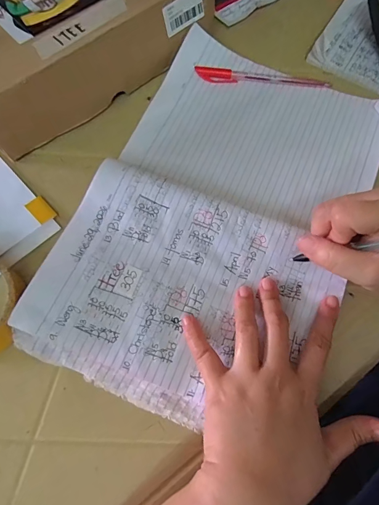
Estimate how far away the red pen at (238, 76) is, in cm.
39.0
